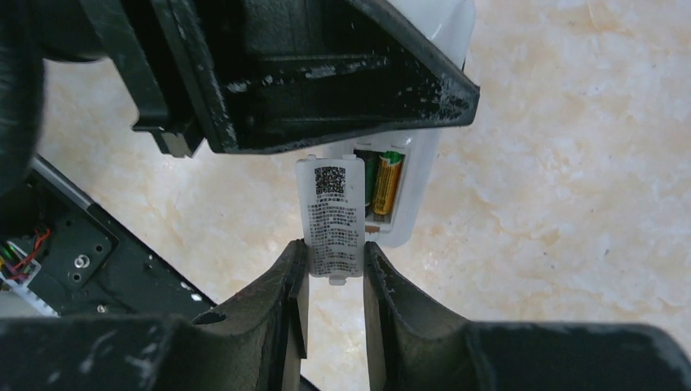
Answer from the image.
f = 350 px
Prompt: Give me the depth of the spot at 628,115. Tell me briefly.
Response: Estimated at 13.1in.

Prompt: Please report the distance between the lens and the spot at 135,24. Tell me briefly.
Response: Depth: 3.3in.

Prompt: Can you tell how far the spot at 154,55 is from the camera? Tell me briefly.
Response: Roughly 3.6in from the viewpoint.

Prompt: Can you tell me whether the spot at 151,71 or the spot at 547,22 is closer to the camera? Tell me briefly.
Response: That's the spot at 151,71.

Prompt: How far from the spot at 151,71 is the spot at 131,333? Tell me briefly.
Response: About 3.2in apart.

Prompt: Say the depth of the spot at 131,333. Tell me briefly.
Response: It's 1.3in away.

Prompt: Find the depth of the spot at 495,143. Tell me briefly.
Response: The camera is 13.4in from the spot at 495,143.

